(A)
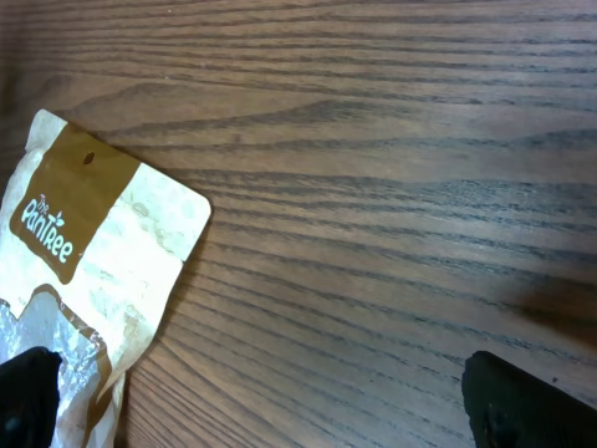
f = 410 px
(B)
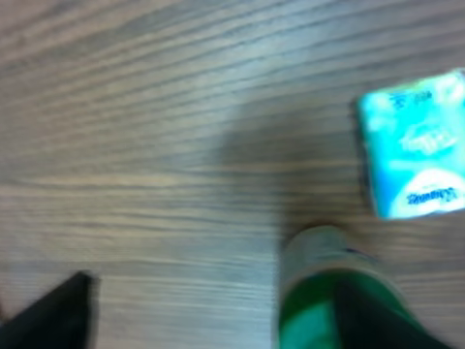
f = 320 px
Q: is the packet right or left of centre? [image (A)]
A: Left.
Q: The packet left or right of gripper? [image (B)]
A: Right.
